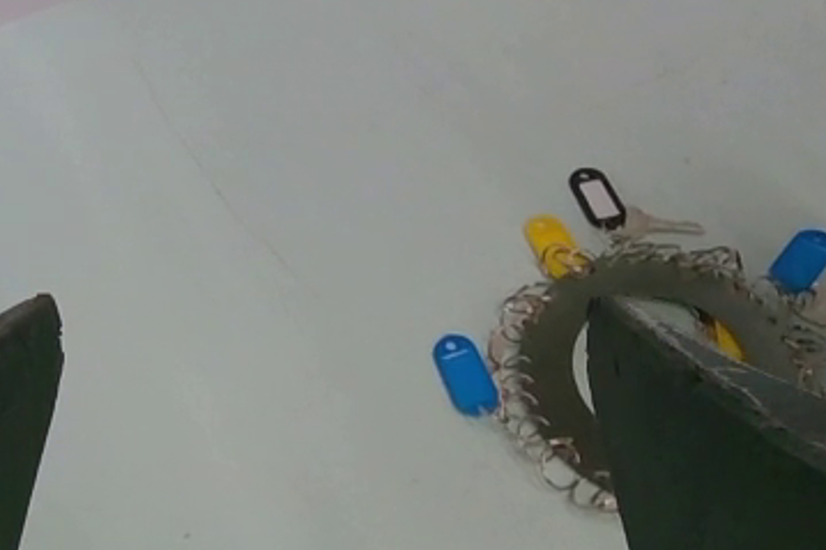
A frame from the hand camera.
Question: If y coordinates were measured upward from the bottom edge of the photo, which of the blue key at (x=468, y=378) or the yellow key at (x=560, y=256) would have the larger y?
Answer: The yellow key.

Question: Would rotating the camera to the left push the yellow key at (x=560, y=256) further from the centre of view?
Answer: Yes.

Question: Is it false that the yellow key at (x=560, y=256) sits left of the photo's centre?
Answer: Yes.

